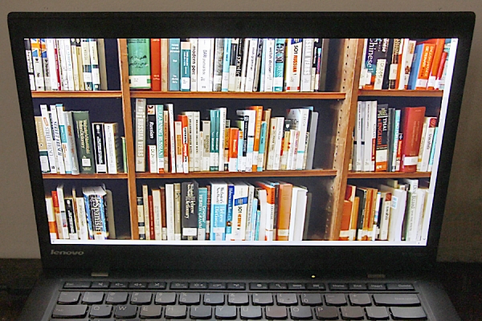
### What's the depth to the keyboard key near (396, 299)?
Roughly 0.364 m

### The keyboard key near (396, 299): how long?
Roughly 0.035 m

